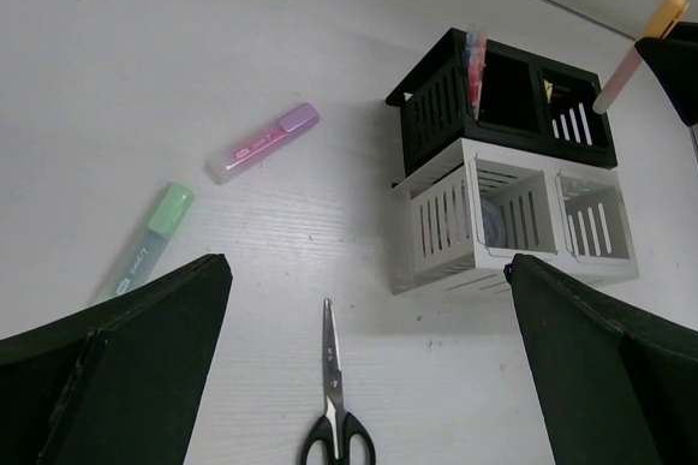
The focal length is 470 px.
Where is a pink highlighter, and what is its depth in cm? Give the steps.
Pixel: (242, 156)
Endpoints: (214, 173), (315, 110)
Size in pixels = sqrt((315 - 214)^2 + (173 - 110)^2) = 119 px
Physical size ≈ 11.3 cm
Depth = focal length * physical size / size in pixels = 470 * 11.3 / 119 = 44.6 cm
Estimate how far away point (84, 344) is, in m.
0.08
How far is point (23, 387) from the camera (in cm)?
6.6
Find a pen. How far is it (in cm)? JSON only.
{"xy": [670, 10], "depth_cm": 35.3}
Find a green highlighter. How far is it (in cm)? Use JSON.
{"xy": [135, 268], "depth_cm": 34.4}
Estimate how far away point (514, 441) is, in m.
0.46
